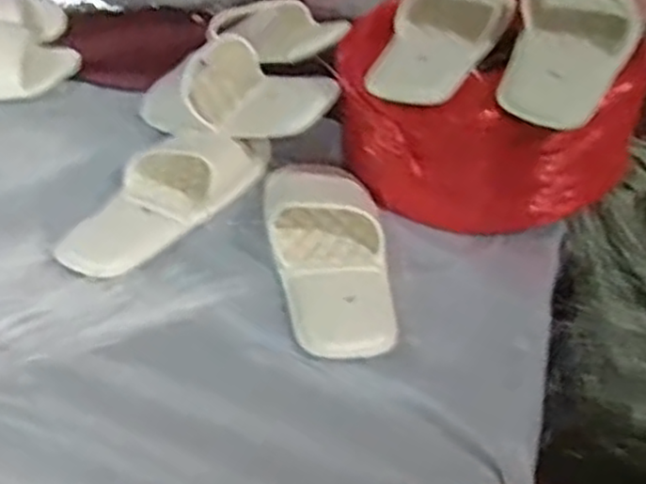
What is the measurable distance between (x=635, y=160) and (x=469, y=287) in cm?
27.6

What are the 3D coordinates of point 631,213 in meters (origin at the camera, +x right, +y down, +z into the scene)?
(0.330, -0.030, 0.796)

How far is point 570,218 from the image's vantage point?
717mm

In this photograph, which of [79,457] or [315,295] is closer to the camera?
[79,457]

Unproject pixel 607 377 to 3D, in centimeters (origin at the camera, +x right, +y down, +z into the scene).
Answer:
(29.4, 14.0, 76.3)

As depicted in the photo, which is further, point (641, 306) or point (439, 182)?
point (641, 306)

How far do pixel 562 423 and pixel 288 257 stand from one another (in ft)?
1.181

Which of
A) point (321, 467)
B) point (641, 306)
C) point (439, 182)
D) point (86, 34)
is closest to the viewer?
point (321, 467)

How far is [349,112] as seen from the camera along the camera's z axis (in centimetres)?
72.1

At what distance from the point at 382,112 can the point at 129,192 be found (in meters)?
0.250

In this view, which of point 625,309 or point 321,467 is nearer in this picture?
point 321,467

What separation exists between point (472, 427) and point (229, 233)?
274mm

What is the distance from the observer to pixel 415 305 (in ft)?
2.042

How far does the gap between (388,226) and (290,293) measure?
119mm

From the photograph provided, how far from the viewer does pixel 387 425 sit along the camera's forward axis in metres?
0.530

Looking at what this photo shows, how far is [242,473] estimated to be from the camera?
0.519 metres

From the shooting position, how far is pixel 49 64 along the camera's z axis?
2.987ft

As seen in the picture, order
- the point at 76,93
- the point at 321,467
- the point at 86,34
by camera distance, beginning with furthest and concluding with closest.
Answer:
the point at 86,34
the point at 76,93
the point at 321,467

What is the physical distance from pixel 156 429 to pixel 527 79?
409 millimetres

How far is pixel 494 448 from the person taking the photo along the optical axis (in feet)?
1.701

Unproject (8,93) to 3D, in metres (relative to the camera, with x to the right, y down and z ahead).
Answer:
(-0.366, -0.173, 0.882)

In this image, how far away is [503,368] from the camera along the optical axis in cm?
56.5

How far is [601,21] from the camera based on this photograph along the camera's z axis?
2.406 feet
